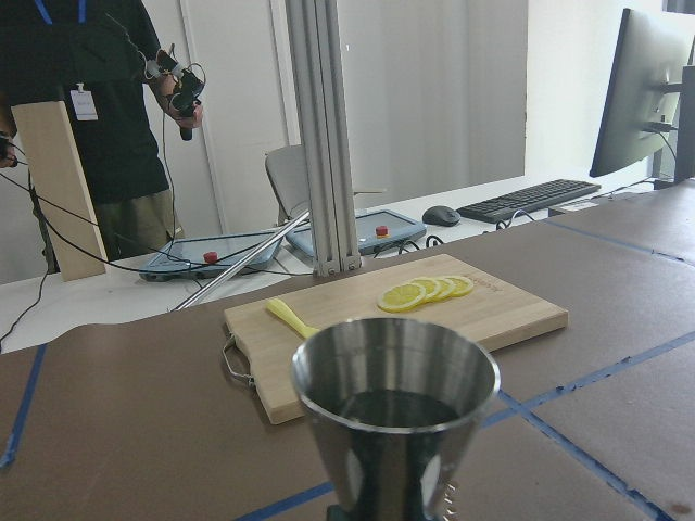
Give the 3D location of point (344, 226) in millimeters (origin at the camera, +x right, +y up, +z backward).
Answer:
(-5, 53, -722)

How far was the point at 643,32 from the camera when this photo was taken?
96.9 cm

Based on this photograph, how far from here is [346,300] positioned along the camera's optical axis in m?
0.620

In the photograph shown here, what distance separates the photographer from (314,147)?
678 mm

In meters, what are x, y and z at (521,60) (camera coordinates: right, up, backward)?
(0.795, 0.931, -2.310)

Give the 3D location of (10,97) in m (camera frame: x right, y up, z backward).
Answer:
(-0.701, 0.345, -1.042)

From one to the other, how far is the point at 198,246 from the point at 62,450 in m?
0.821

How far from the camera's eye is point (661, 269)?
65.3cm

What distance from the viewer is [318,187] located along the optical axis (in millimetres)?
697

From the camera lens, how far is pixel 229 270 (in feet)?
3.321

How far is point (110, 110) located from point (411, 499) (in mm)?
1597

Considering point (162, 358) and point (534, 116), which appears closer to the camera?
point (162, 358)

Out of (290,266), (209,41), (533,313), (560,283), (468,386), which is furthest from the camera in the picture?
(209,41)

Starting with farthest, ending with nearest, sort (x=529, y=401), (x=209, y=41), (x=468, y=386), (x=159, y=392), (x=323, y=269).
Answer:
(x=209, y=41) → (x=323, y=269) → (x=159, y=392) → (x=529, y=401) → (x=468, y=386)

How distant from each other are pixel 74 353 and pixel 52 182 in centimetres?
67.1

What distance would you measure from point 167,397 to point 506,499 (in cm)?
32.3

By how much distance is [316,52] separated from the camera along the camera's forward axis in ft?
2.108

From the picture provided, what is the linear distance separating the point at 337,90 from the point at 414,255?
0.906 feet

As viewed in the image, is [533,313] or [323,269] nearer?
[533,313]

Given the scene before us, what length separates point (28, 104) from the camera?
41.45 inches

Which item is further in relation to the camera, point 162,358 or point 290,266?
point 290,266

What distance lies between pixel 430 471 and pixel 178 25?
253.9 cm

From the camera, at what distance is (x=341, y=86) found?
26.16 inches
